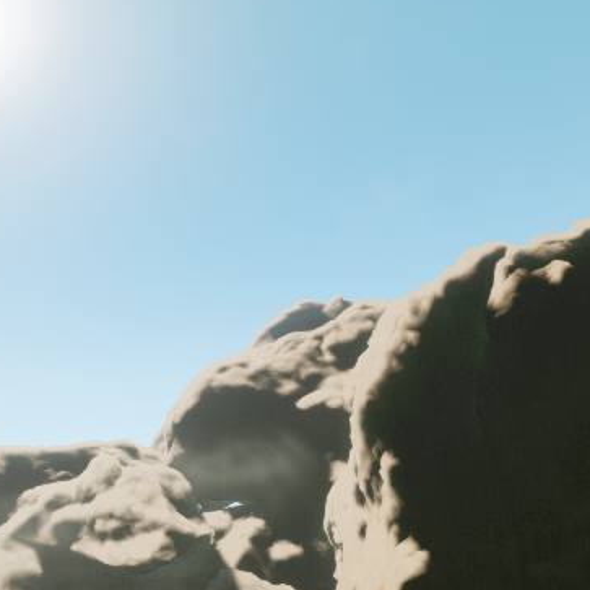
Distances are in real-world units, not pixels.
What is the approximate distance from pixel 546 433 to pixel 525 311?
7.31 metres

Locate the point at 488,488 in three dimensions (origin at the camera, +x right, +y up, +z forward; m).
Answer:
(11.38, -11.88, 34.35)

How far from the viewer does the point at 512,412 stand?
32938mm

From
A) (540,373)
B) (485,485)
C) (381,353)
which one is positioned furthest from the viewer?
(381,353)

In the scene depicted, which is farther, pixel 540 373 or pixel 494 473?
pixel 494 473

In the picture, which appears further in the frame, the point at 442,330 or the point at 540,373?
the point at 442,330

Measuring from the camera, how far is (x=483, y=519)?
33.9m

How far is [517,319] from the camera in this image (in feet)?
108

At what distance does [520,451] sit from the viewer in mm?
34170

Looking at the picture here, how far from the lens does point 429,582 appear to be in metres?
31.5

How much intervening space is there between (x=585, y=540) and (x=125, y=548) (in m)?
66.1

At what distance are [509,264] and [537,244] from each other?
6.62 ft

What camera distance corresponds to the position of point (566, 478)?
33.9 metres

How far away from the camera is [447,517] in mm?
33931

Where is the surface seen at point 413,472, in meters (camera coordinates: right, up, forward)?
(7.01, -11.13, 34.34)

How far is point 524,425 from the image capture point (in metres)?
33.2

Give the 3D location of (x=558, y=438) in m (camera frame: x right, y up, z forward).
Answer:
(14.92, -8.40, 33.49)

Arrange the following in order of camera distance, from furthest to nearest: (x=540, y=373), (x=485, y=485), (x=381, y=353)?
(x=381, y=353) > (x=485, y=485) > (x=540, y=373)

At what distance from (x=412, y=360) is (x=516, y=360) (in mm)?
6430

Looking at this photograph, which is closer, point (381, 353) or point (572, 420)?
point (572, 420)

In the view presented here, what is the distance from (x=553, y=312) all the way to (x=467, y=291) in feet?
16.6

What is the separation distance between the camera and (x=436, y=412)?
35.5 metres

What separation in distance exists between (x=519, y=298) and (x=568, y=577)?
15.4 m
